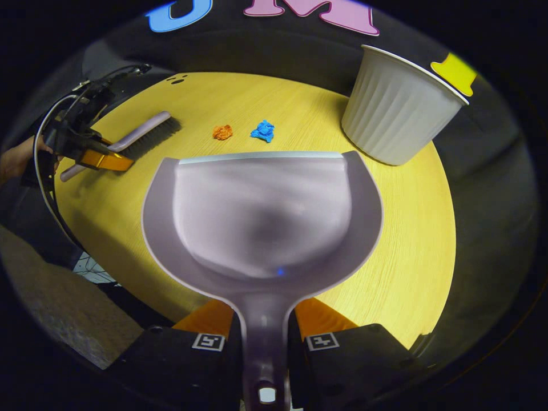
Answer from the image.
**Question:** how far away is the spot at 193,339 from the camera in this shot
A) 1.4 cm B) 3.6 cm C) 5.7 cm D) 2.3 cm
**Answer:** C

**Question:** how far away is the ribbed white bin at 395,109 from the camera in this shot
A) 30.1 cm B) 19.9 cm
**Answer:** B

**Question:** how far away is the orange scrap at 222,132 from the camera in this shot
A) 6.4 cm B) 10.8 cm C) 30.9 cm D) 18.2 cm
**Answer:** C

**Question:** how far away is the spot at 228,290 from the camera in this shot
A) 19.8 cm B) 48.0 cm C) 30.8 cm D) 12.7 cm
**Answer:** D

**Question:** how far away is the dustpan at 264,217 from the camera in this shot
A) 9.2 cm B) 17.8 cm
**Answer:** B

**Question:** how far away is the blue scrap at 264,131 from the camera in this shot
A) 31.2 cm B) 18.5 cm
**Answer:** A

